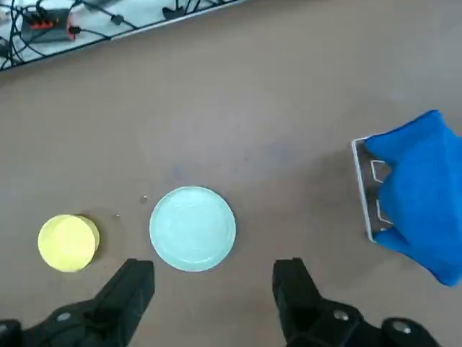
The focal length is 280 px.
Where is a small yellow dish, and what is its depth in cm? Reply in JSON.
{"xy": [68, 242], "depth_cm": 61.1}
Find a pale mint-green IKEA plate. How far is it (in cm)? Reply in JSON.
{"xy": [193, 228], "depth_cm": 61.1}
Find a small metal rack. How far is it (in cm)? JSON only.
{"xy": [362, 191], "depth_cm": 60.4}
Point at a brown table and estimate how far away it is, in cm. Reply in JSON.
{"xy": [238, 95], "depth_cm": 59.2}
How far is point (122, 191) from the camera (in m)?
0.608
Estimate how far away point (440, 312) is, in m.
0.625
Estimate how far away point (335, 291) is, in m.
0.623
